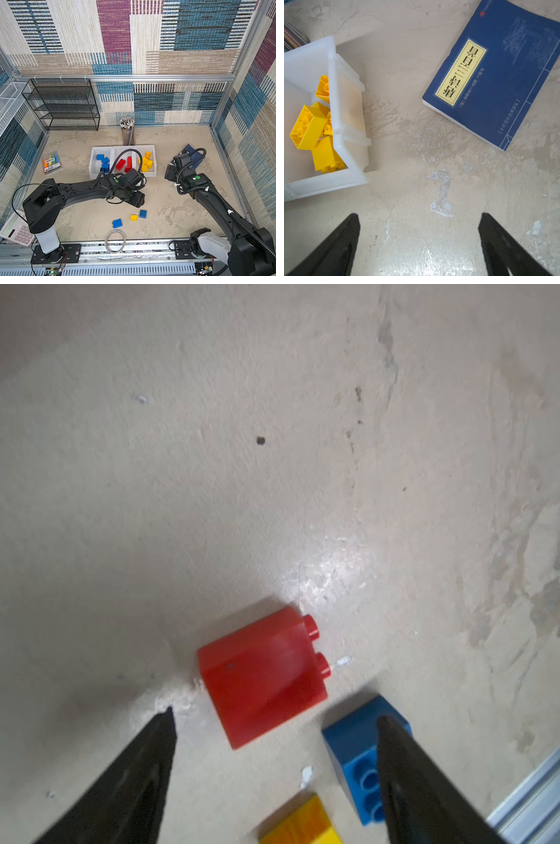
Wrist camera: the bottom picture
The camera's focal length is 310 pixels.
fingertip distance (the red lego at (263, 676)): 17 mm
